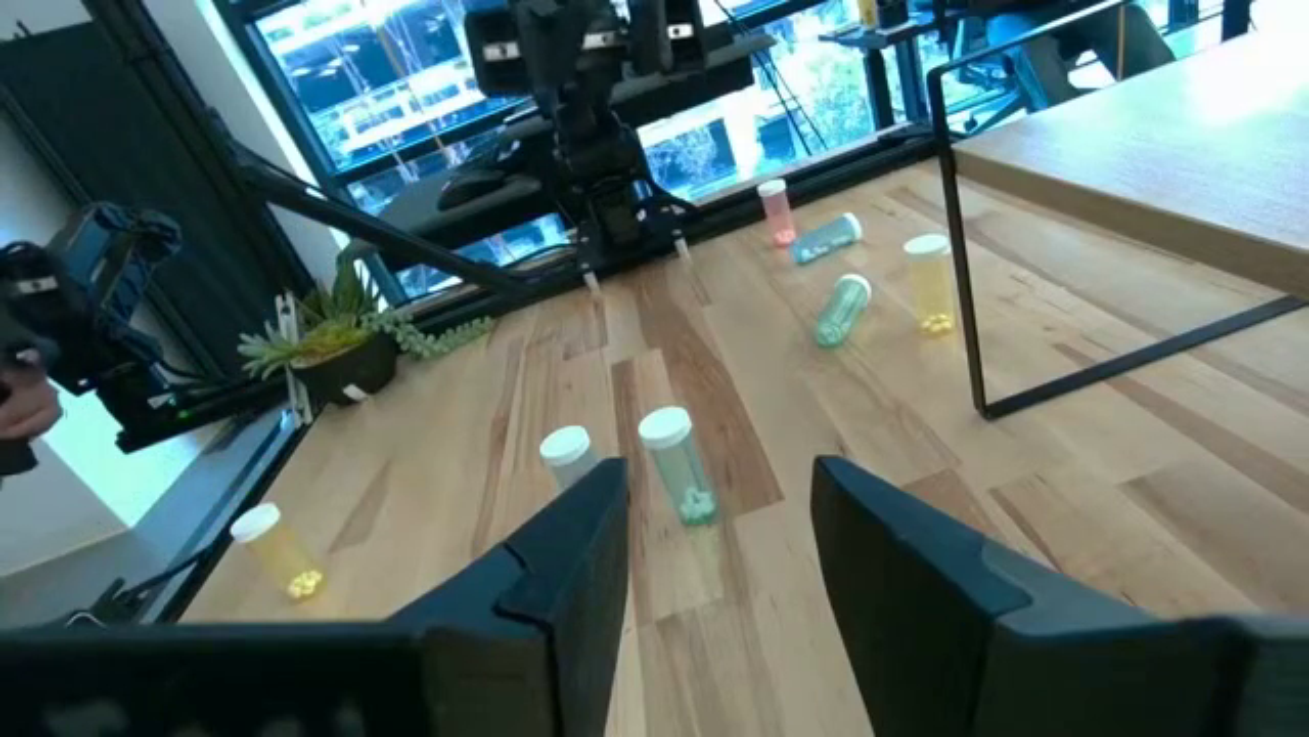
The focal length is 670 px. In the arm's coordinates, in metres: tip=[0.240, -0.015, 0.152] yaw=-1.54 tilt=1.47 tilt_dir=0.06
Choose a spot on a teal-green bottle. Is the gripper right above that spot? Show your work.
Teal-green bottle: at (675, 461)
Spot straight below the gripper: below the picture
Error right in the picture ≈ -0.046 m
Error up in the picture ≈ 0.191 m
Picture right, in the arm's axes = (cos(yaw), sin(yaw)) = (cos(-1.54), sin(-1.54)) = (0.031, -1.000)
Picture up, in the arm's axes = (-sin(yaw), cos(yaw)) = (1.000, 0.031)
Move = error right × picture right + error up × picture up = -0.046 × (0.031, -1.000) + 0.191 × (1.000, 0.031) = (0.190, 0.052) m
Goal = tip + move = (0.240, -0.015) + (0.190, 0.052) = (0.430, 0.037) m
Length of the move = √(0.190² + 0.052²) = 0.197 m
Lined up (within 0.02 m)? 0.197 ≥ 0.02, so no
